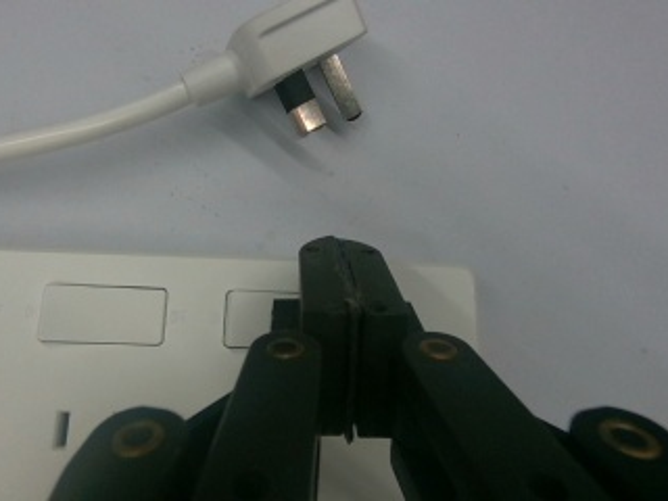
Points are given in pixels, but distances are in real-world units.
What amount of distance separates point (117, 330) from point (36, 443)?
0.099 feet

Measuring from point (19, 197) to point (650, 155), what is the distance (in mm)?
204

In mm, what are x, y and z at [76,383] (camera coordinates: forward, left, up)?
(100, 60, -31)

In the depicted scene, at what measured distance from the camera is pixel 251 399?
6.0 cm

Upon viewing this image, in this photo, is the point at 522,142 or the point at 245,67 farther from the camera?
the point at 522,142

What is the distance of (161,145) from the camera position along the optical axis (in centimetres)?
14.0

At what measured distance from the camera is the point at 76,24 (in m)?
0.145

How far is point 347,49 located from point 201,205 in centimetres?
7.3

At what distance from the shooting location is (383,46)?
0.157 m

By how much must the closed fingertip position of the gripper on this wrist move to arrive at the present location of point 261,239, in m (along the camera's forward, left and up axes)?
(0.025, 0.021, 0.010)

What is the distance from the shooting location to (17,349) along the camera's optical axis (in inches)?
3.94

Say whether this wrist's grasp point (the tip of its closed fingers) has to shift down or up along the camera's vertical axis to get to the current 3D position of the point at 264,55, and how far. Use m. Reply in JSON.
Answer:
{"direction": "up", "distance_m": 0.057}

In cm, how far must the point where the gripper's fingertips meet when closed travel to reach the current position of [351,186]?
4.2

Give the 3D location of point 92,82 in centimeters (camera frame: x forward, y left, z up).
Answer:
(14.2, 7.9, 5.5)

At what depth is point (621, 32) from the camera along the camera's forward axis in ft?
0.555

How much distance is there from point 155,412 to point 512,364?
0.365 ft

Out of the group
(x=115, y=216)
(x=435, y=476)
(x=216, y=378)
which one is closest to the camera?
(x=435, y=476)

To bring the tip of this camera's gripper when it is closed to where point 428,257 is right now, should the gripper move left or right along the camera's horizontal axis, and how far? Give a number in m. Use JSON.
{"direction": "right", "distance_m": 0.030}

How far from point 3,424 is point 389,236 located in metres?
0.112

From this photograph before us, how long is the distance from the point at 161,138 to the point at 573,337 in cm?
14.1

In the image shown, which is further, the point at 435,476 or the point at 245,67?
the point at 245,67

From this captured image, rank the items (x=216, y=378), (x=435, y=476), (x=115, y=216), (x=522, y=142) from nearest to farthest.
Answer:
(x=435, y=476) < (x=216, y=378) < (x=115, y=216) < (x=522, y=142)

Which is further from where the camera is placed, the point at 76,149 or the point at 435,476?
the point at 76,149

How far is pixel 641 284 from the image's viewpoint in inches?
5.88

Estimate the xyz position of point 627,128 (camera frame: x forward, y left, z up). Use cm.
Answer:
(16.1, -9.9, 4.1)

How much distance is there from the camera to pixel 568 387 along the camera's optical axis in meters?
0.140

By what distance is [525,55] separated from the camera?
0.163 meters
